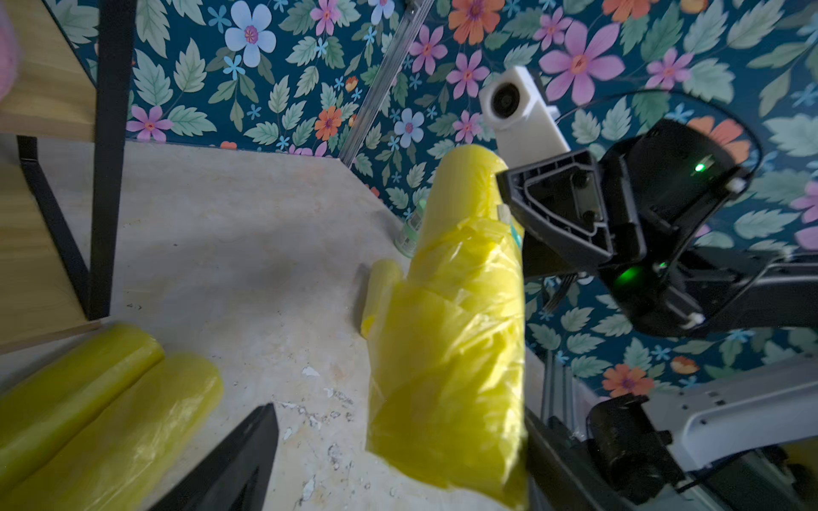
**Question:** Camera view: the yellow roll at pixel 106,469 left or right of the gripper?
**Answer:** Left

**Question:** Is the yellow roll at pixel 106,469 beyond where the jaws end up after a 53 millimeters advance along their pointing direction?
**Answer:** No

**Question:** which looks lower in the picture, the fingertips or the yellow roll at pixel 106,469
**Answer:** The yellow roll at pixel 106,469

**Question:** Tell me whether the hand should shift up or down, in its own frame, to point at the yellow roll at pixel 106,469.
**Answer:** Down

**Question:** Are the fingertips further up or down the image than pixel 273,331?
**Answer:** Down

